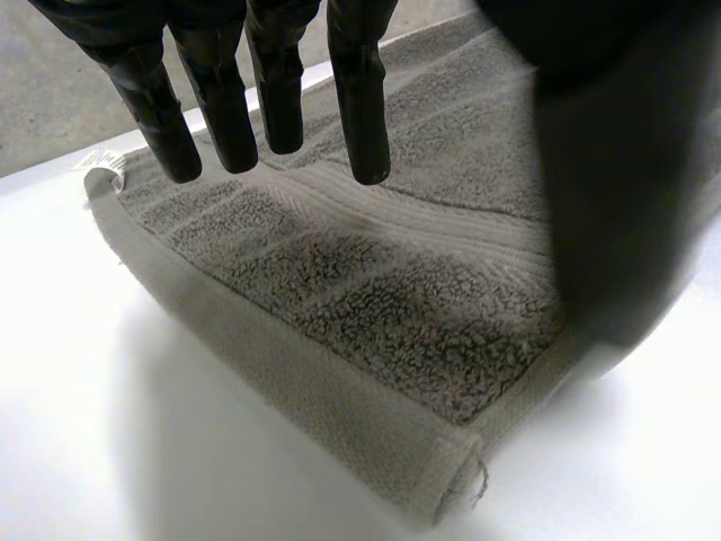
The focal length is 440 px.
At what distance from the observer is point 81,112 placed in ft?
1.840

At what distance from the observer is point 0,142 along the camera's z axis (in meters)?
0.521

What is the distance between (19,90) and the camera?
1.700 ft

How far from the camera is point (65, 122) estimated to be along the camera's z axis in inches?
21.81

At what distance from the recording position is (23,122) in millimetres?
528
